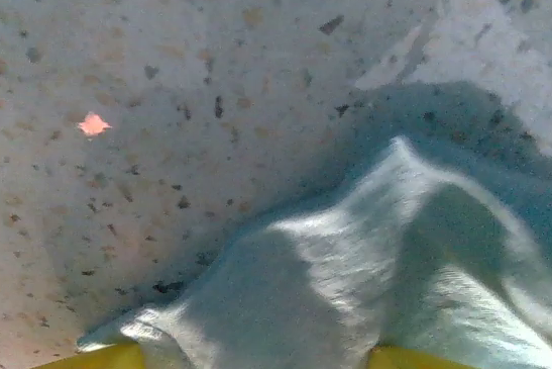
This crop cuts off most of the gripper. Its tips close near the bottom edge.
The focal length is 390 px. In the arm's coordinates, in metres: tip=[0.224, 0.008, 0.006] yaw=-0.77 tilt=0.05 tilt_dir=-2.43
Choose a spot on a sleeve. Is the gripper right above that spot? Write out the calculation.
Sleeve: at (302, 310)
Where the gripper would land: (256, 363)
Gap right in the image ~ 0.010 m
Gap up in the image ~ 0.020 m
Image right, in the arm's axes = (cos(yaw), sin(yaw)) = (cos(-0.77), sin(-0.77)) = (0.718, -0.696)
Image up, in the arm's axes = (-sin(yaw), cos(yaw)) = (0.696, 0.718)
Move = gap right * image right + gap up * image up = 0.010 * (0.718, -0.696) + 0.020 * (0.696, 0.718) = (0.021, 0.007) m
Goal = tip + move = (0.224, 0.008) + (0.021, 0.007) = (0.245, 0.015) m
Distance to move = sqrt(0.021**2 + 0.007**2) = 0.022 m
Lined up (within 0.02 m)? 0.022 >= 0.02, so no
